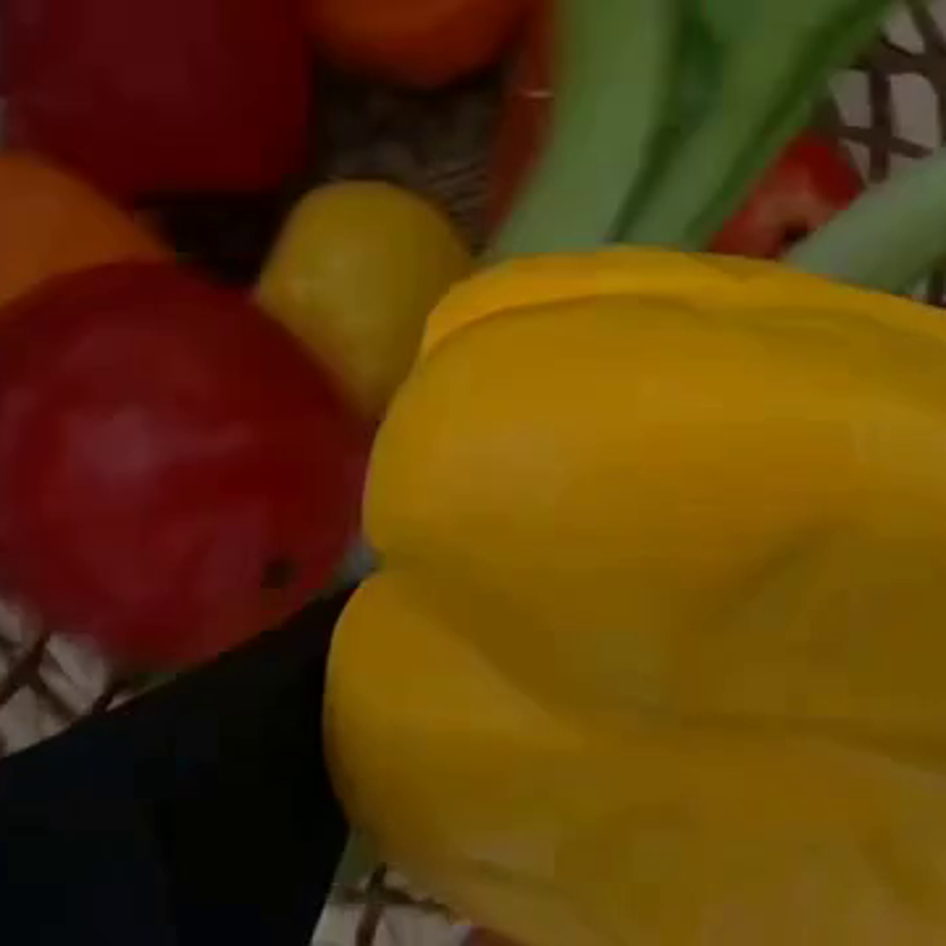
Operator: The yellow bell pepper at 781,579 would fall on which page of a book spread, right or left, if the image is printed as-is?
Robot: right
Operator: If the picture were mirrored vertically, on which side of the yellow bell pepper at 781,579 would the red fruit at 137,448 show up, left or right?
Robot: left
Operator: Rotate the picture 90 degrees clockwise: which edge, top or bottom, is the red fruit at 137,448 now closer to?
Robot: top
Operator: Suppose the yellow bell pepper at 781,579 and the red fruit at 137,448 were shifted, keeping their distances from the camera, so it looked straight through both. Which would be in front, the red fruit at 137,448 or the yellow bell pepper at 781,579?
Robot: the yellow bell pepper
